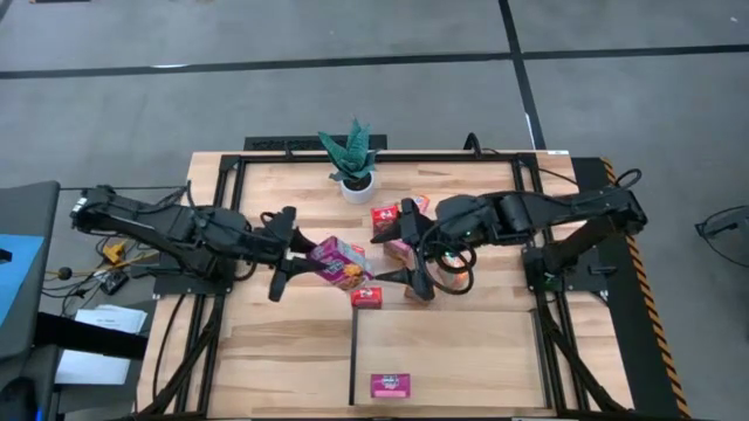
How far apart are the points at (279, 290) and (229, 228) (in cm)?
13.2
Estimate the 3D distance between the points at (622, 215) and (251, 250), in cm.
64.0
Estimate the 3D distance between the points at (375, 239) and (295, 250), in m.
0.166
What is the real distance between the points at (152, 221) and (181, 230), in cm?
6.5
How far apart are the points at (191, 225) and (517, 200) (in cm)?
54.7
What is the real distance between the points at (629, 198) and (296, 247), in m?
0.623
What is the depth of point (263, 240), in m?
0.655
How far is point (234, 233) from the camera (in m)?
0.587
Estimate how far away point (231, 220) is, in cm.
59.2
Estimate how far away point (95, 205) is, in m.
0.663
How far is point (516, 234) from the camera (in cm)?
57.2
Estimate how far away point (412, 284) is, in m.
0.593
